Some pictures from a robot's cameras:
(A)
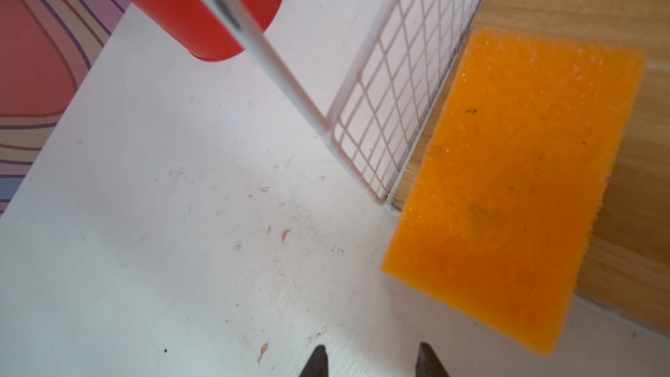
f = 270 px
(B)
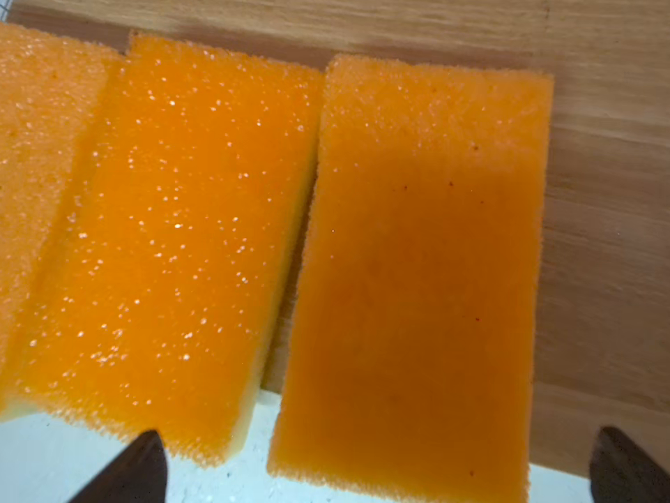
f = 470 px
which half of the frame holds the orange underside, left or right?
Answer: left
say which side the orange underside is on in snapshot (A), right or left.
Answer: right
